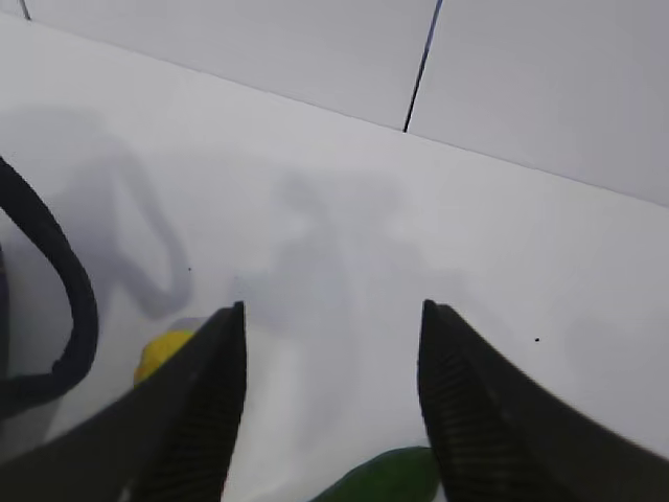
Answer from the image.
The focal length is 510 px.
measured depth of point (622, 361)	13.6in
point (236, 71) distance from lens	19.5in
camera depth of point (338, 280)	14.5in
